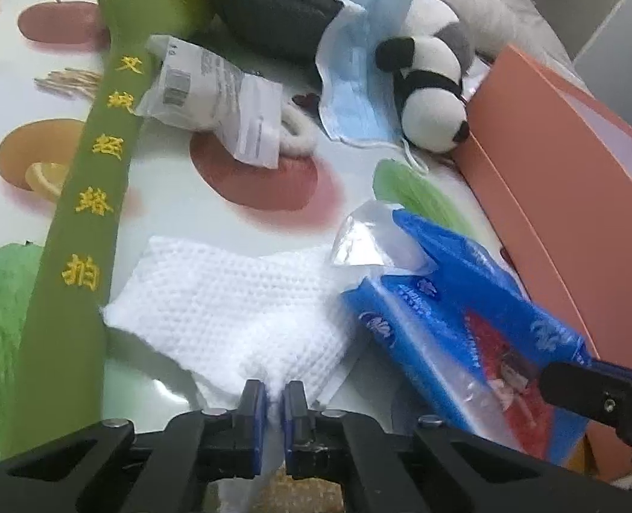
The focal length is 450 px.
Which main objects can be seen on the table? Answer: Green padded stick, white cloth, blue packet, face mask, panda toy, pinkish box, clear wrapper
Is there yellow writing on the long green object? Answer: Yes, yellow characters
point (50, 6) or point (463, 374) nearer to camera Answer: Point (463, 374)
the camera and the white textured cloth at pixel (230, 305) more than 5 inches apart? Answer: Yes
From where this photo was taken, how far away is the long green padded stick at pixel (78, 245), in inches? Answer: 6.4 inches
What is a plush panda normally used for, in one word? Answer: Playing
